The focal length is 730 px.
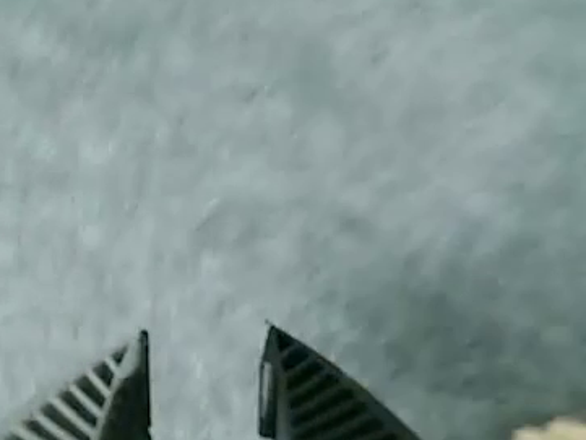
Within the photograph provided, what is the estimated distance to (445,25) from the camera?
0.226 meters

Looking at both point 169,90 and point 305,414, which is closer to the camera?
point 305,414

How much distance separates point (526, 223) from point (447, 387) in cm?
5.1

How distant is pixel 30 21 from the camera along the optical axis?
22.5 cm

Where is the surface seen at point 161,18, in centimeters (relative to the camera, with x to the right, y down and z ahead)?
(-4.1, -6.3, 22.5)

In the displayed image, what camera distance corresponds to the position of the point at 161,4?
226 millimetres

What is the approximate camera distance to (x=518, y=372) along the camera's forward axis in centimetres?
20.9

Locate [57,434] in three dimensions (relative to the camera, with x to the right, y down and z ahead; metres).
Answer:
(-0.031, 0.029, 0.095)

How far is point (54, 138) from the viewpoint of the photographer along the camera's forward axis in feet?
0.719

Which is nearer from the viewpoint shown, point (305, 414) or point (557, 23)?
point (305, 414)

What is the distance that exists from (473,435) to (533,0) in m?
0.127

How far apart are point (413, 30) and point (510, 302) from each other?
0.084 meters

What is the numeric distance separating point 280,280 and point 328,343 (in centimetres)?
2.3

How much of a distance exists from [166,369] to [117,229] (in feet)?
0.143

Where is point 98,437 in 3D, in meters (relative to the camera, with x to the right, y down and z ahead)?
(-0.026, 0.029, 0.096)

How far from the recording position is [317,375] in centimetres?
11.3

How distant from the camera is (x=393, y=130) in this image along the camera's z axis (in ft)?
0.722

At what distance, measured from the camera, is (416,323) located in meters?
0.211

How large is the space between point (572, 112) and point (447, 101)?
3.5cm

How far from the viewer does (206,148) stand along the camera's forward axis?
0.718 ft

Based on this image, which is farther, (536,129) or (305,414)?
(536,129)
